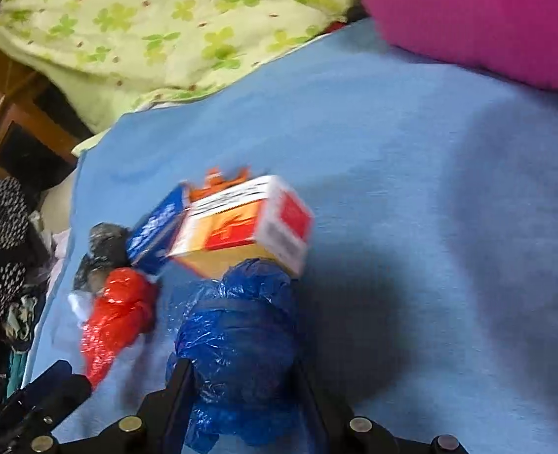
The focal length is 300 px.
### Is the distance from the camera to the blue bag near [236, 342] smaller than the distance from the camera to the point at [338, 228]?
Yes.

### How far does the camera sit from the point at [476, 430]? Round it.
Roughly 4 inches.

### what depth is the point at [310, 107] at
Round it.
Roughly 13 inches.

